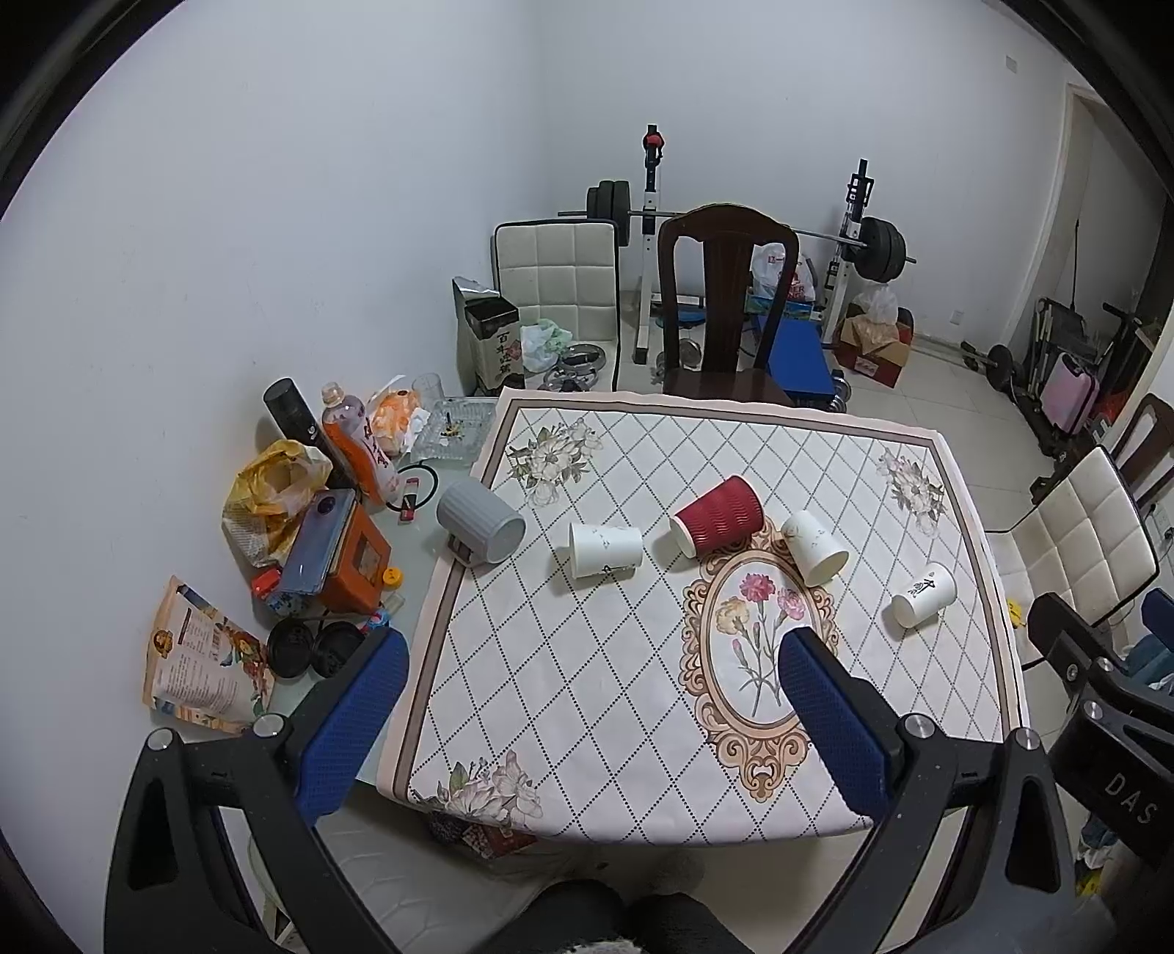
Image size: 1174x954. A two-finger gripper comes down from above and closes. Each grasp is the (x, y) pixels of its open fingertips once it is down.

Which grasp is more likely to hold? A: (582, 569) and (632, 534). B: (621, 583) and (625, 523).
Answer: B

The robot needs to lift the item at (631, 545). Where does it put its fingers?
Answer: [[599, 523], [599, 581]]

